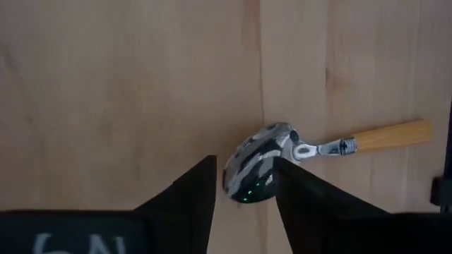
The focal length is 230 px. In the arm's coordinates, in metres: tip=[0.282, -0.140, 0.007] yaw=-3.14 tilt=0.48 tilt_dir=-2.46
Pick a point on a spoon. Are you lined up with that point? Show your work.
Spoon: at (248, 183)
Spot straight below the gripper: (248, 168)
Error right in the picture ≈ -0.002 m
Error up in the picture ≈ -0.005 m
Picture right, in the arm's axes = (cos(yaw), sin(yaw)) = (cos(-3.14), sin(-3.14)) = (-1.000, -0.002)
Picture up, in the arm's axes = (-sin(yaw), cos(yaw)) = (0.002, -1.000)
Move = error right * picture right + error up * picture up = -0.002 * (-1.000, -0.002) + (-0.005) * (0.002, -1.000) = (0.002, 0.005) m
New position = tip + move = (0.282, -0.140) + (0.002, 0.005) = (0.284, -0.135) m
Length of the move = sqrt(0.002^2 + 0.005^2) = 0.005 m
Lined up (within 0.02 m)? 0.005 < 0.02, so yes
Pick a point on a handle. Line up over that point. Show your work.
Handle: at (413, 132)
Spot straight below the gripper: (248, 168)
Error right in the picture ≈ 0.146 m
Error up in the picture ≈ 0.013 m
Picture right, in the arm's axes = (cos(yaw), sin(yaw)) = (cos(-3.14), sin(-3.14)) = (-1.000, -0.002)
Picture up, in the arm's axes = (-sin(yaw), cos(yaw)) = (0.002, -1.000)
Move = error right * picture right + error up * picture up = 0.146 * (-1.000, -0.002) + 0.013 * (0.002, -1.000) = (-0.146, -0.013) m
New position = tip + move = (0.282, -0.140) + (-0.146, -0.013) = (0.136, -0.153) m
Length of the move = sqrt((-0.146)^2 + (-0.013)^2) = 0.147 m
Lined up already (within 0.02 m)? 0.147 >= 0.02, so no
